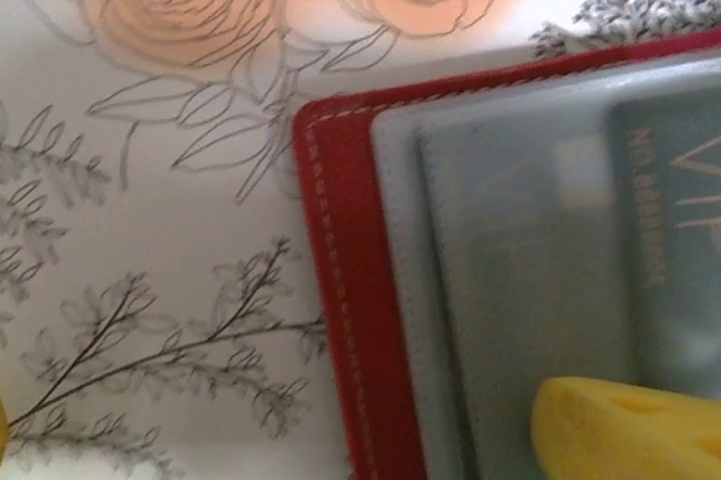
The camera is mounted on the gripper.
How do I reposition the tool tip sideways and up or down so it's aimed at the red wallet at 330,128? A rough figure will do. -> 7 millimetres to the right, 39 millimetres up
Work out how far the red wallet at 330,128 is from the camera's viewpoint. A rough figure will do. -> around 96 millimetres
